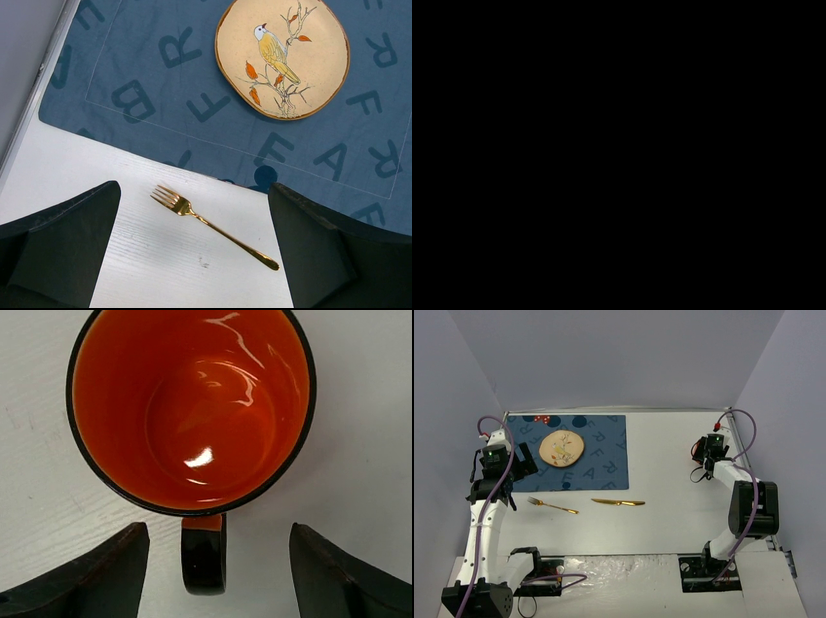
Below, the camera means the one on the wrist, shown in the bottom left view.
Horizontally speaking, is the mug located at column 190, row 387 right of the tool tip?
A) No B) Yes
A
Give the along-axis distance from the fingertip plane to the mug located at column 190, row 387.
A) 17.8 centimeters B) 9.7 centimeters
B
